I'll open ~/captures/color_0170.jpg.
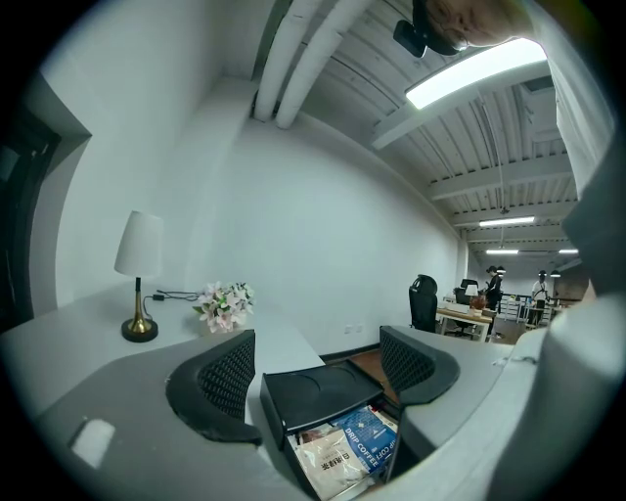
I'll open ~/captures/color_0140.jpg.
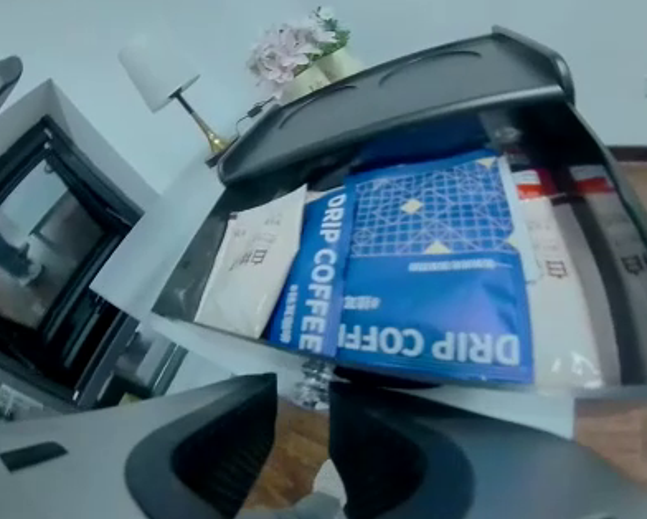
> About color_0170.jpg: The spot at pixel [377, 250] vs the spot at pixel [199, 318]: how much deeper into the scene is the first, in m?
1.11
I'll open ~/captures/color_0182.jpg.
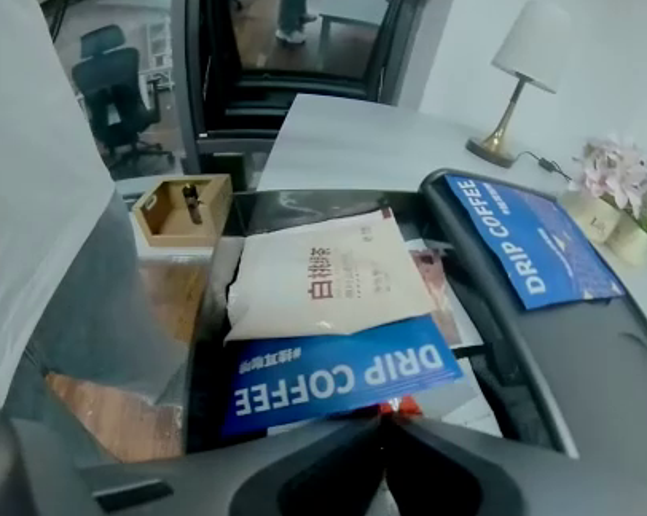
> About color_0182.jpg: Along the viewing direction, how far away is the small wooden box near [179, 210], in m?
1.28
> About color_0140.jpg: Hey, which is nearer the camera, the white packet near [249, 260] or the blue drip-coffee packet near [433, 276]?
blue drip-coffee packet
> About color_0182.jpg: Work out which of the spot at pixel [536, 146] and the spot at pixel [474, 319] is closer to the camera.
spot at pixel [474, 319]
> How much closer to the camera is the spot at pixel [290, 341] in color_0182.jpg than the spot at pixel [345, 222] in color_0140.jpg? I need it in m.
0.03
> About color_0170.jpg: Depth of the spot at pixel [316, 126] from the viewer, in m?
1.25
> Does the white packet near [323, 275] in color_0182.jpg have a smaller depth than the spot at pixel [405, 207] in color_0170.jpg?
yes
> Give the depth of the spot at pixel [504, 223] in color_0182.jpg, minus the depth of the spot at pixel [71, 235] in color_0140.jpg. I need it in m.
-1.03
